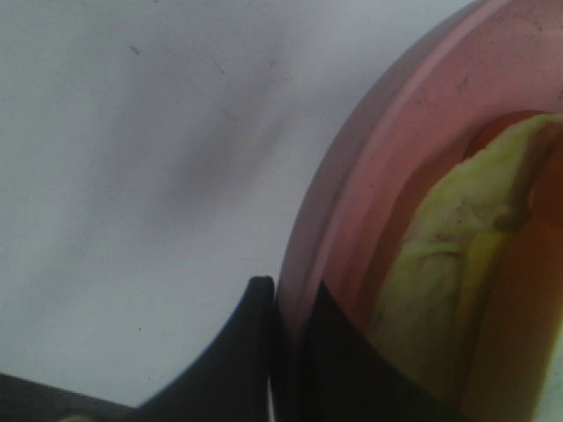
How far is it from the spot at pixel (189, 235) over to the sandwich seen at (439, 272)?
About 156 millimeters
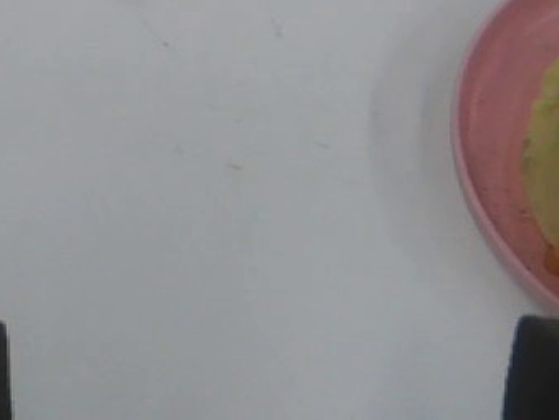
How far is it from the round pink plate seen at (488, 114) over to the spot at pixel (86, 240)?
About 203 millimeters
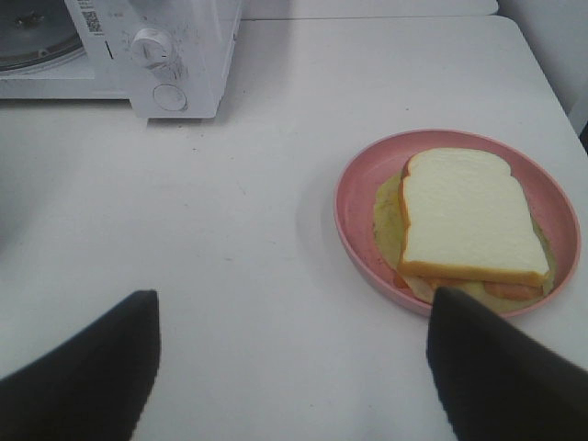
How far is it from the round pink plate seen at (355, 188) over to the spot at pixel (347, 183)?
About 11 millimeters
